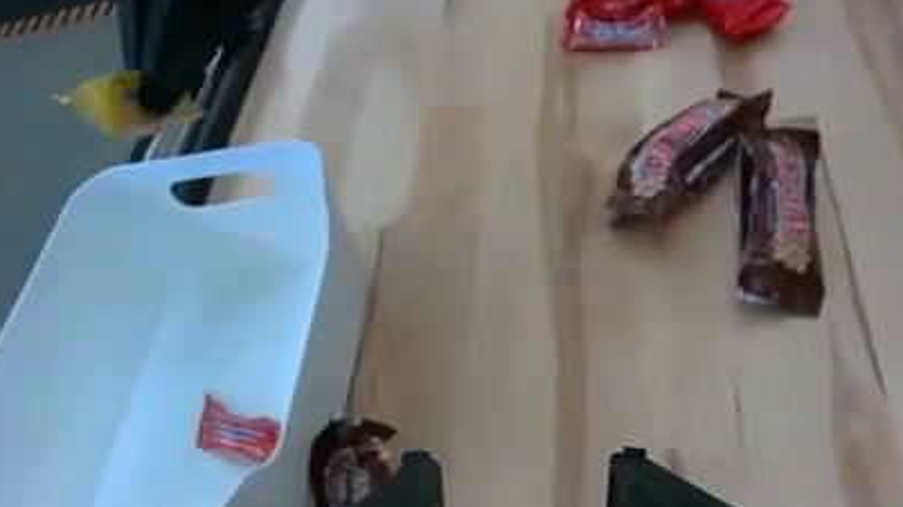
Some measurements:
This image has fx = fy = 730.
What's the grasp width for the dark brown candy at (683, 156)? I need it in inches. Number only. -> 1.5
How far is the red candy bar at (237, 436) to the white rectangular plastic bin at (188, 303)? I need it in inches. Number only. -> 4.3
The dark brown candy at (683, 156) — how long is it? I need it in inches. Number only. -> 3.8
